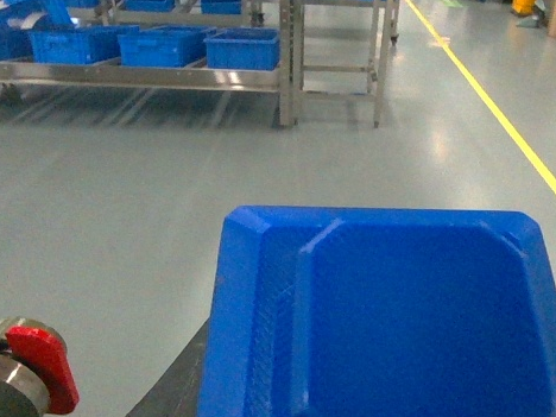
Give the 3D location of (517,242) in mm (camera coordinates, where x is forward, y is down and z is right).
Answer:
(64, 5, 33)

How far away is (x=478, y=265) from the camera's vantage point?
64mm

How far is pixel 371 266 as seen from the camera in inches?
2.51

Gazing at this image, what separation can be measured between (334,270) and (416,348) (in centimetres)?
1.5

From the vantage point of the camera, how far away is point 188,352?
0.240ft

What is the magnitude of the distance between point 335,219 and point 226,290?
0.02 metres

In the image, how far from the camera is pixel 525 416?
5.7 centimetres

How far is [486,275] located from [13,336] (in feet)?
1.26

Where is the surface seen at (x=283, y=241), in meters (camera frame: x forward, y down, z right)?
(0.066, 0.005, 0.001)

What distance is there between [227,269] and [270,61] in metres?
2.49

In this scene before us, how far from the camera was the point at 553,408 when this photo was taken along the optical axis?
0.06 metres

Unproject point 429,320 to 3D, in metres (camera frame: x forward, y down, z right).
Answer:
(0.062, 0.015, 0.020)

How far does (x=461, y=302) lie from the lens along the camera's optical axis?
6.2 cm

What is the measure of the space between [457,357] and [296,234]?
2.6 cm

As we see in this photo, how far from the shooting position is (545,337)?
59mm

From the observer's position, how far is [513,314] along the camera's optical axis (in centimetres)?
6.1

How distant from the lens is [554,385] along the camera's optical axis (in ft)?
0.19
